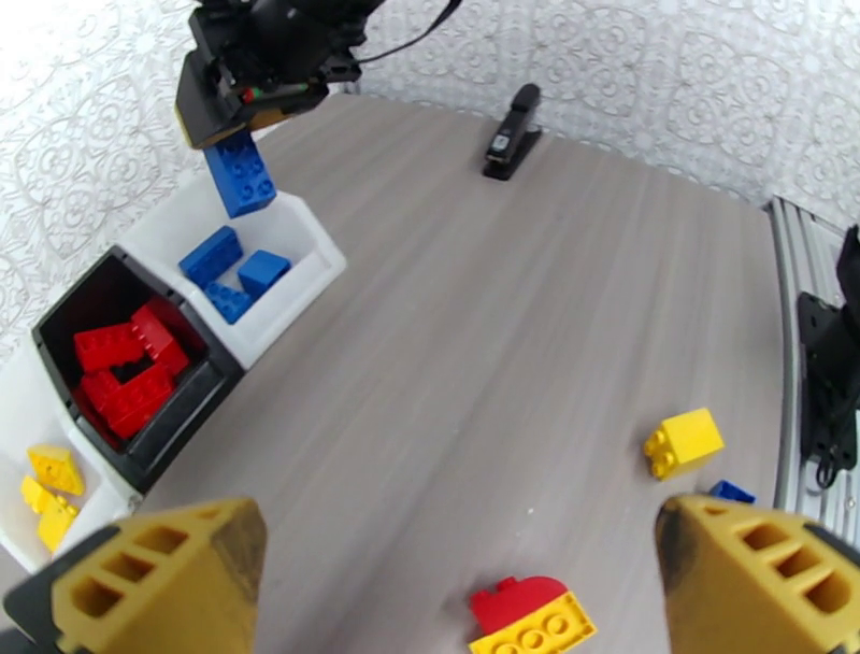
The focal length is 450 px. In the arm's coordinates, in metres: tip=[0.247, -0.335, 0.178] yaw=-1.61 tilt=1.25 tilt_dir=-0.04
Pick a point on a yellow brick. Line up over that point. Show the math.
Yellow brick: pixel (685, 441)
Where the gripper would land: (458, 605)
Gap right in the image ≈ 0.142 m
Gap up in the image ≈ 0.083 m
Image right, in the arm's axes = (cos(yaw), sin(yaw)) = (cos(-1.61), sin(-1.61)) = (-0.039, -0.999)
Image up, in the arm's axes = (-sin(yaw), cos(yaw)) = (0.999, -0.039)
Move = gap right × image right + gap up × image up = 0.142 × (-0.039, -0.999) + 0.083 × (0.999, -0.039) = (0.077, -0.145) m
Goal = tip + move = (0.247, -0.335) + (0.077, -0.145) = (0.324, -0.480) m
Distance to move = √(0.077² + (-0.145)²) = 0.164 m
Lined up already (within 0.02 m)? 0.164 ≥ 0.02, so no
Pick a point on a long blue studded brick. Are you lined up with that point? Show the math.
Long blue studded brick: pixel (208, 261)
Where the gripper would land: (458, 605)
Gap right in the image ≈ -0.222 m
Gap up in the image ≈ 0.253 m
Image right, in the arm's axes = (cos(yaw), sin(yaw)) = (cos(-1.61), sin(-1.61)) = (-0.039, -0.999)
Image up, in the arm's axes = (-sin(yaw), cos(yaw)) = (0.999, -0.039)
Move = gap right × image right + gap up × image up = -0.222 × (-0.039, -0.999) + 0.253 × (0.999, -0.039) = (0.261, 0.212) m
Goal = tip + move = (0.247, -0.335) + (0.261, 0.212) = (0.508, -0.123) m
Distance to move = √(0.261² + 0.212²) = 0.336 m
Lined up (within 0.02 m)? 0.336 ≥ 0.02, so no
